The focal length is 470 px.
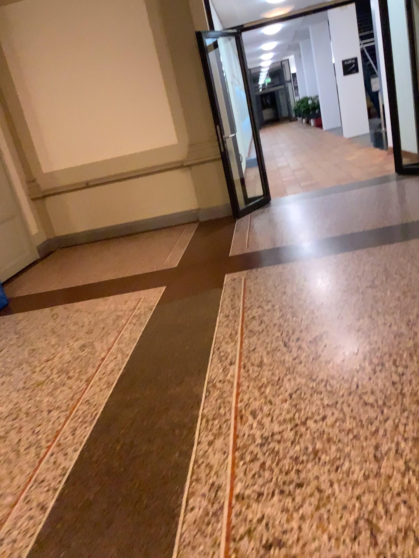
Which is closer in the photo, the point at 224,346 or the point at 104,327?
the point at 224,346

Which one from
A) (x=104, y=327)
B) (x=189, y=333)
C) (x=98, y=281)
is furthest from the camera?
(x=98, y=281)

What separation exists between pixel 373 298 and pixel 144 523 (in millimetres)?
2020

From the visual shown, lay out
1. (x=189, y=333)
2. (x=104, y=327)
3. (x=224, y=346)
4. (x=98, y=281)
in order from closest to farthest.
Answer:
(x=224, y=346), (x=189, y=333), (x=104, y=327), (x=98, y=281)

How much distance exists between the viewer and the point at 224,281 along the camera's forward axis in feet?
13.1

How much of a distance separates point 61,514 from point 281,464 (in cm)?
89

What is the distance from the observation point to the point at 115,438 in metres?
2.23

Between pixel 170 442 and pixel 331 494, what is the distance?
768 mm

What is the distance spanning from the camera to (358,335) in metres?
2.64

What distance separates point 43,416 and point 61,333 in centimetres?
121

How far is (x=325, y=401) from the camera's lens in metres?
2.16

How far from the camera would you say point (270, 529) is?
1559 mm

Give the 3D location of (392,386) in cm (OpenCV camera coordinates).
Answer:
(85, 52, 214)

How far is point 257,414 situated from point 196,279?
7.23 ft

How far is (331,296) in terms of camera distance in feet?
10.7

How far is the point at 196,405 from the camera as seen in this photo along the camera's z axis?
236cm

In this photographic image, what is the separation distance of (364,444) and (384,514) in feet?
1.11

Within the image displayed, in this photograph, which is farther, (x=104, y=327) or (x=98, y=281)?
(x=98, y=281)

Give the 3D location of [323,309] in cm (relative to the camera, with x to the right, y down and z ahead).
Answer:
(76, 24, 308)

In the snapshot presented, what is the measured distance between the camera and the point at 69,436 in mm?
2342

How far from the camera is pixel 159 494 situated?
5.97 feet

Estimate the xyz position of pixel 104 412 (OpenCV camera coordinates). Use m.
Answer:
(-0.55, 0.74, 2.47)
